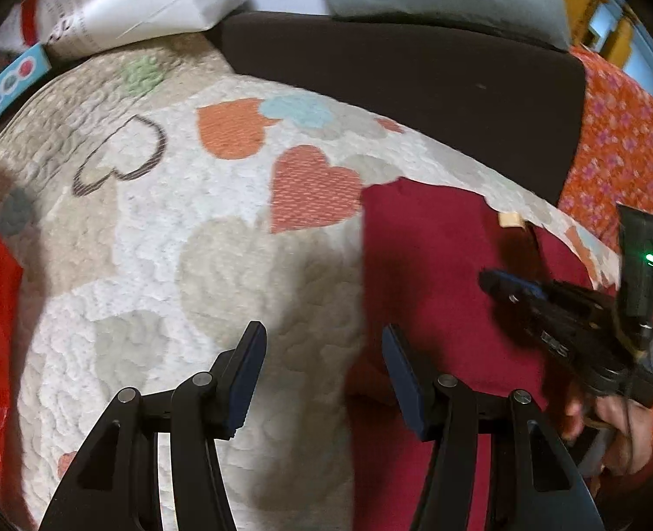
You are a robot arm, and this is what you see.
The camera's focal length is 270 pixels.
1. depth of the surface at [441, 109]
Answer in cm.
about 30.8 centimeters
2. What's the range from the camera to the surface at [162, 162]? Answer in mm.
about 203 millimeters
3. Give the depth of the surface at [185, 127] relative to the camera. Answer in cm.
about 22.7 centimeters
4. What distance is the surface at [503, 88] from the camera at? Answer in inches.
about 9.8 inches
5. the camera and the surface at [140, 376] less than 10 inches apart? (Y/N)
Y
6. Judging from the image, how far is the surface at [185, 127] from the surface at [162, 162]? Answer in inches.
about 2.1 inches
